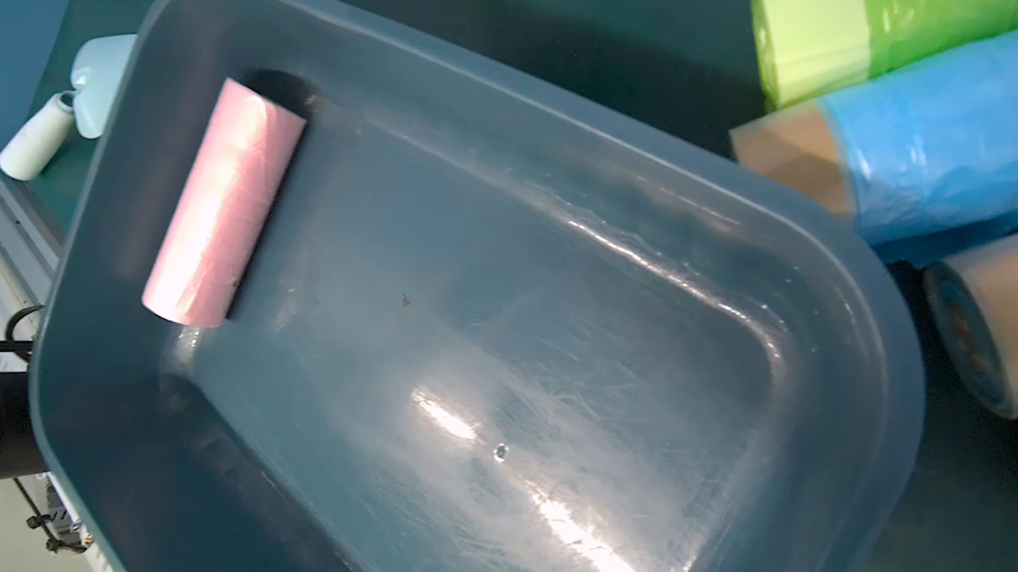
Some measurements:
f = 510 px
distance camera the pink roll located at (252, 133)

26.7 cm

